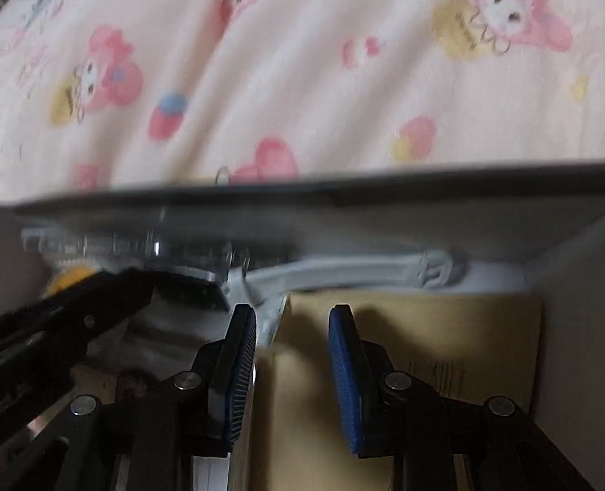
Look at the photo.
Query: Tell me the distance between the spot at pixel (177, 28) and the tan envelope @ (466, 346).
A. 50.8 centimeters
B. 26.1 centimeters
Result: B
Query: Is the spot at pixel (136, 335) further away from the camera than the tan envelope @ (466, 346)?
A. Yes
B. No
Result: A
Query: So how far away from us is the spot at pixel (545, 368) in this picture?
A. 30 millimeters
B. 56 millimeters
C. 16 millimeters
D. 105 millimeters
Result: D
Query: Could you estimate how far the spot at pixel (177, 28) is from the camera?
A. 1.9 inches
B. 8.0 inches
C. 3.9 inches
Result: B
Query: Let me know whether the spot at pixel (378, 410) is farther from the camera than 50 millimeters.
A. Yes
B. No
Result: A
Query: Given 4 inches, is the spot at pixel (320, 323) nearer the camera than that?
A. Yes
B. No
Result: B
